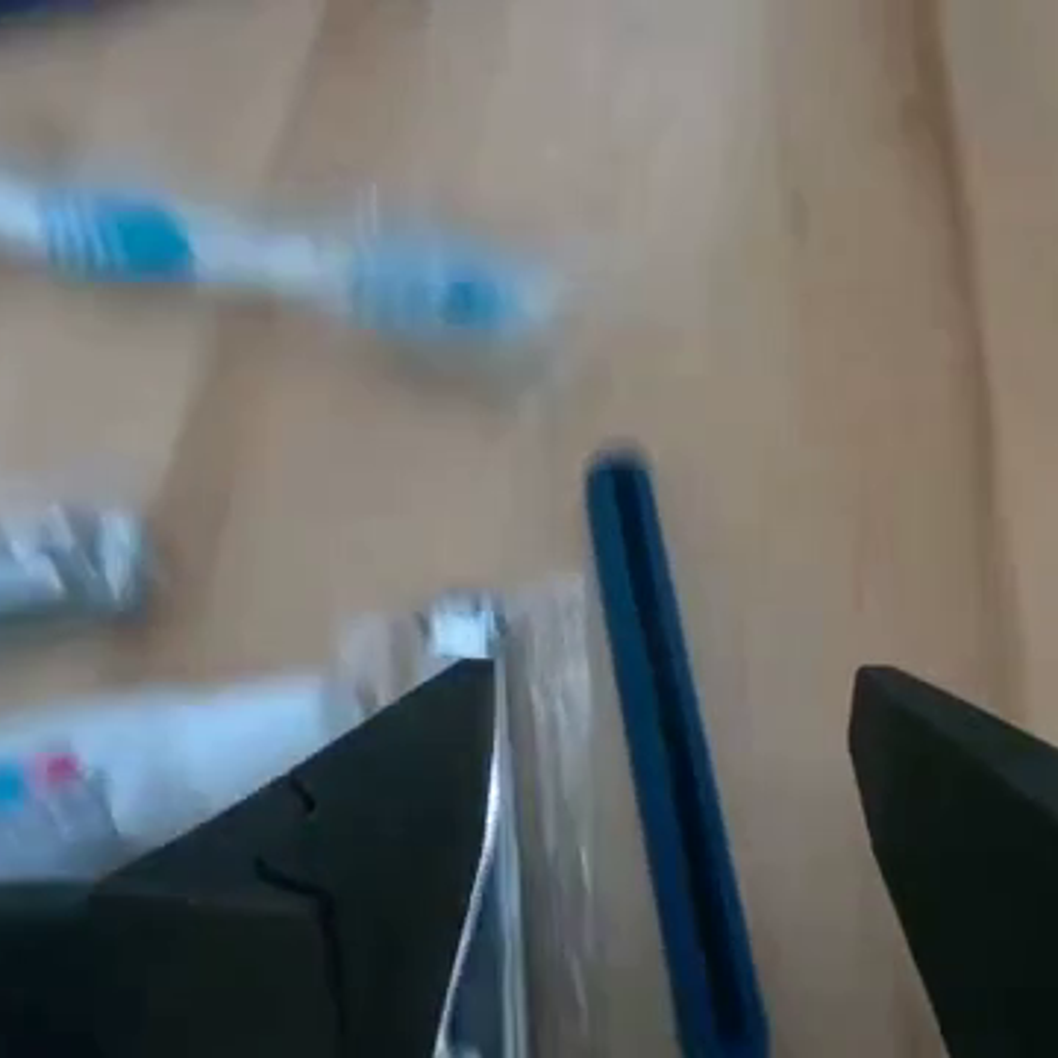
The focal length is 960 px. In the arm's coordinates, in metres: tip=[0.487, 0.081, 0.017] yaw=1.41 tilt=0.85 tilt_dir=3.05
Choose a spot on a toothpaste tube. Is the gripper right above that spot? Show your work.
Toothpaste tube: at (45, 794)
Where the gripper would land: (695, 754)
Offset right in the picture ≈ -0.080 m
Offset up in the picture ≈ -0.009 m
Picture right, in the arm's axes = (cos(yaw), sin(yaw)) = (cos(1.41), sin(1.41)) = (0.160, 0.987)
Picture up, in the arm's axes = (-sin(yaw), cos(yaw)) = (-0.987, 0.160)
Move = offset right × picture right + offset up × picture up = -0.080 × (0.160, 0.987) + (-0.009) × (-0.987, 0.160) = (-0.004, -0.080) m
New position = tip + move = (0.487, 0.081) + (-0.004, -0.080) = (0.483, 0.001) m
Distance to move = √((-0.004)² + (-0.080)²) = 0.080 m
Lined up (within 0.02 m)? 0.080 ≥ 0.02, so no
